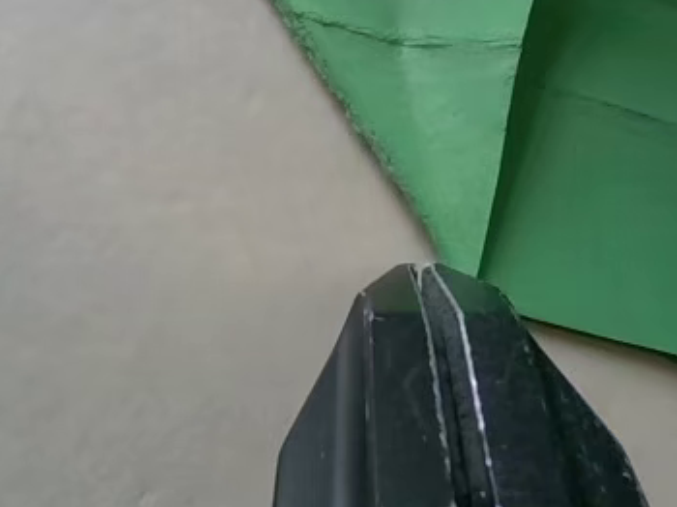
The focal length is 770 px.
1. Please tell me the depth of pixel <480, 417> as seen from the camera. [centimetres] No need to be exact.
The camera is 6 cm from pixel <480, 417>.
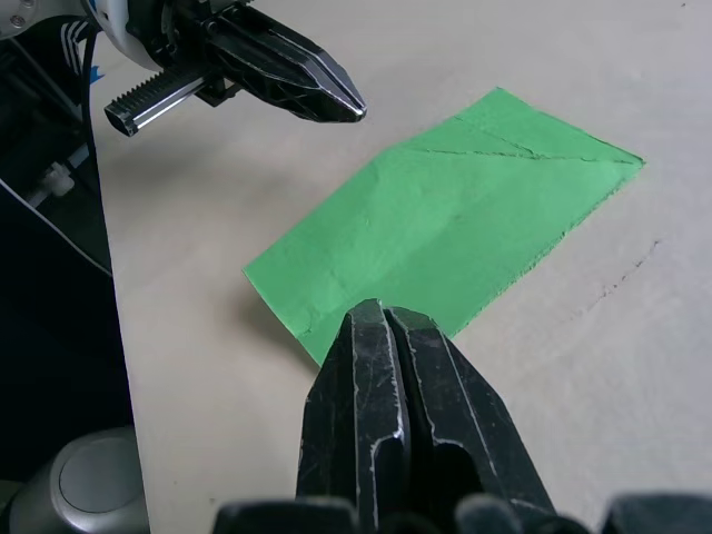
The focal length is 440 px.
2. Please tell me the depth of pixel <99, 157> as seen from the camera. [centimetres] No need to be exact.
The camera is 32 cm from pixel <99, 157>.
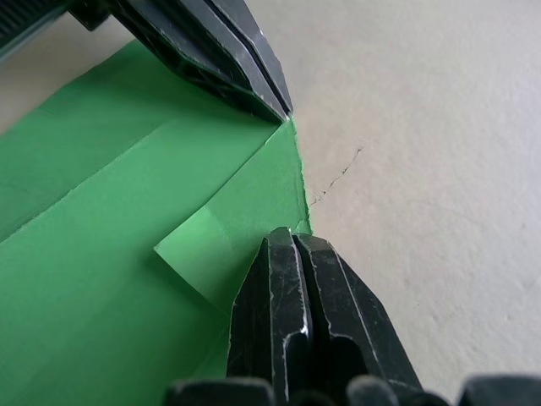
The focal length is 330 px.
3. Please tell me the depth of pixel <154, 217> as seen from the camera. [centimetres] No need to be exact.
The camera is 11 cm from pixel <154, 217>.
